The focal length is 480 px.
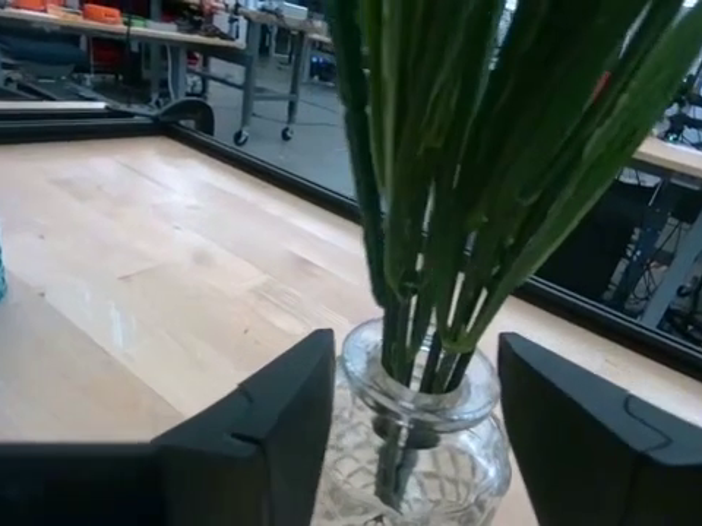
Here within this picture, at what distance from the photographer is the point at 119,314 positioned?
307mm

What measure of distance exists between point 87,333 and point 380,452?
0.250 metres

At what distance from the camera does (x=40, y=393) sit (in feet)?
0.789

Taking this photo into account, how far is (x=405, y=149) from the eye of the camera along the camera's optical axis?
0.072 metres

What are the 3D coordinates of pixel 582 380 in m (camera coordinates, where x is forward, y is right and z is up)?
(0.078, 0.039, -0.020)

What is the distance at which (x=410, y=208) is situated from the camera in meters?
0.076

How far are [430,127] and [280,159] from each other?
144.30 inches

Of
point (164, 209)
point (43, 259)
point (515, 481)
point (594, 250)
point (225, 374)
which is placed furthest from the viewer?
point (594, 250)

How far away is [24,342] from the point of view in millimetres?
270

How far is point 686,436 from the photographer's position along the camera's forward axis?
59 mm

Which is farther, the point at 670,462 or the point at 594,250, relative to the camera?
the point at 594,250

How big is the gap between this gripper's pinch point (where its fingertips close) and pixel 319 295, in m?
0.269

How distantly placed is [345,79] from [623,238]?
2.568 m

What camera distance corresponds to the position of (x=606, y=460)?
63 millimetres

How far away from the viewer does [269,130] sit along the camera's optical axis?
13.983ft

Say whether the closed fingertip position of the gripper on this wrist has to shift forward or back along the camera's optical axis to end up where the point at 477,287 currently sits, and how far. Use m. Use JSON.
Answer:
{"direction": "back", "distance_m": 0.028}

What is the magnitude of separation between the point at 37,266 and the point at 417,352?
1.108ft

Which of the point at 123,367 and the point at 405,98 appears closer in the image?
the point at 405,98

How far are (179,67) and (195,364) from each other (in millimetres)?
3732

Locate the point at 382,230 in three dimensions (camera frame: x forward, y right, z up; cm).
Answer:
(8.3, 0.6, 0.6)

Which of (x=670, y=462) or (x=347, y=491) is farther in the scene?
(x=347, y=491)

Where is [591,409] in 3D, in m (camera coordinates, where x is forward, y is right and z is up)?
(0.067, 0.035, -0.021)

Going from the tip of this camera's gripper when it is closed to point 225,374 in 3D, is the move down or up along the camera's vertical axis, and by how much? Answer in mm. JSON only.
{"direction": "down", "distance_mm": 46}

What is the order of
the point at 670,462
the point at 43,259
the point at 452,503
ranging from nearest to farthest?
the point at 670,462
the point at 452,503
the point at 43,259

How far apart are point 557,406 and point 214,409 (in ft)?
0.177

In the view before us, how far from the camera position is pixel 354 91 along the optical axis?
0.236ft

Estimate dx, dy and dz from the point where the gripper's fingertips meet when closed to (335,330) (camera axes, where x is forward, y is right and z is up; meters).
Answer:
(0.227, -0.026, -0.029)
